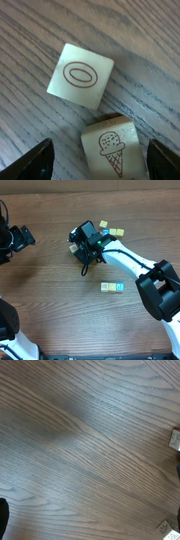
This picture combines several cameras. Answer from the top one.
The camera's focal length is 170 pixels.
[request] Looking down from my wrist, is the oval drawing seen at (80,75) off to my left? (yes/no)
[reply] Yes
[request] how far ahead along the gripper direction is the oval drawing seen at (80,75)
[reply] 1.4 centimeters
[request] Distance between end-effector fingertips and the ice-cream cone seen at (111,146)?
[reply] 0.9 centimeters
